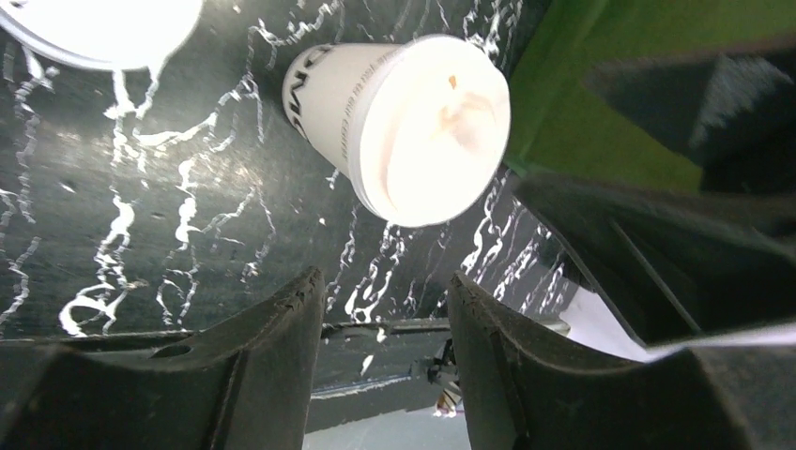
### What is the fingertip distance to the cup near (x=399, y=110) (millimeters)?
68

